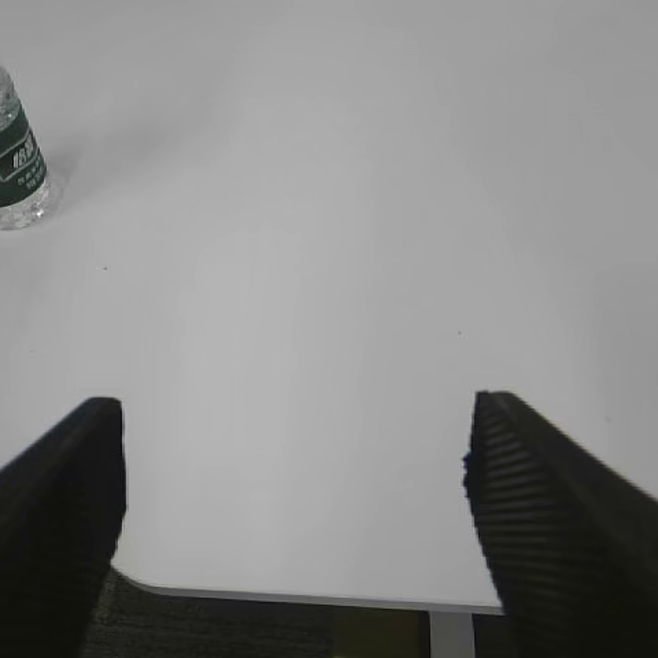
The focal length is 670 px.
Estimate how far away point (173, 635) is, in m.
0.98
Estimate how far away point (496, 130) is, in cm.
52.1
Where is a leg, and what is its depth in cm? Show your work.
Position in the image: (448, 635)
Opposite edges: (431, 634), (473, 634)
Apparent size = 473 - 431 = 42 px
True size: about 2.3 cm
Depth = focal length * true size / apparent size = 670 * 2.3 / 42 = 36.7 cm
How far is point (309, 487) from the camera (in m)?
0.35
